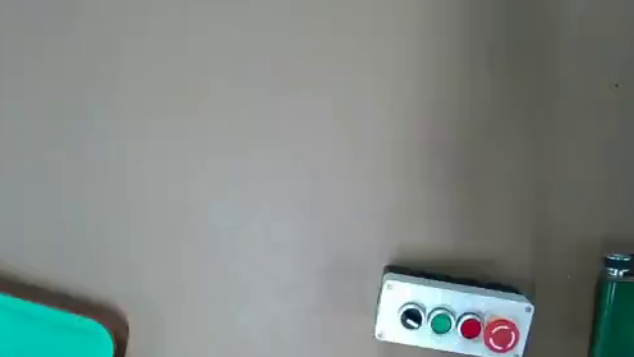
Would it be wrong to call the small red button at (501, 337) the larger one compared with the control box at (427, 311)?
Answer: yes
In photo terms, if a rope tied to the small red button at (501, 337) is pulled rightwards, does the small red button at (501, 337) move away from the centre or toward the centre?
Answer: away from the centre
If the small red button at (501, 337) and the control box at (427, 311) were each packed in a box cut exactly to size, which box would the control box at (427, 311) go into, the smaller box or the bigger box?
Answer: the bigger box
